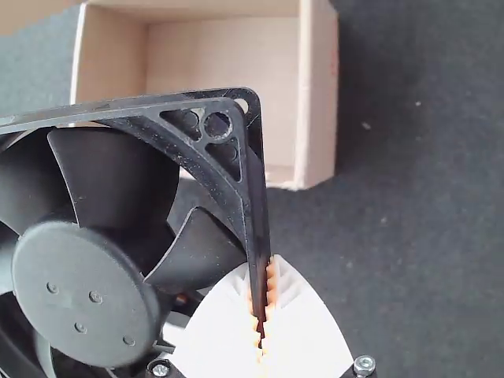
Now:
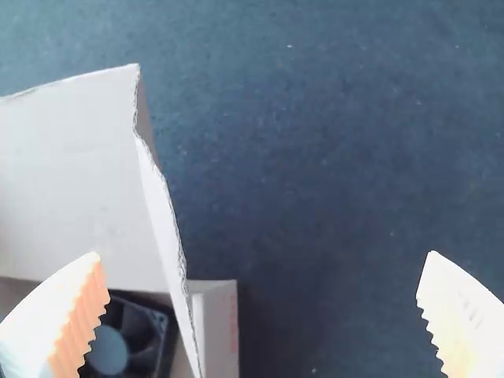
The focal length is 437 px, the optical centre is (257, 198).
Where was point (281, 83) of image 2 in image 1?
out of view
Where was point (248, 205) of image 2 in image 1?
out of view
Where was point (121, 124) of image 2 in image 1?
out of view
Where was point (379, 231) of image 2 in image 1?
out of view
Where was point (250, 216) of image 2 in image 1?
out of view
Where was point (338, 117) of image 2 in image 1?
out of view
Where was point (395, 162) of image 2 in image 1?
out of view
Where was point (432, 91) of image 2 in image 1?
out of view
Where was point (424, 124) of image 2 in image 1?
out of view
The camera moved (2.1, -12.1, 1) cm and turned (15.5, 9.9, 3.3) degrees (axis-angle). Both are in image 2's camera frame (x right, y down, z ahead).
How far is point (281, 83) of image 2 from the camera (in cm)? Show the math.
Match in image 1: out of view, so can't triangulate
Estimated depth ~ 33.6 cm
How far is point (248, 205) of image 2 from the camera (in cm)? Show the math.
Match in image 1: out of view, so can't triangulate
Estimated depth ~ 32.6 cm
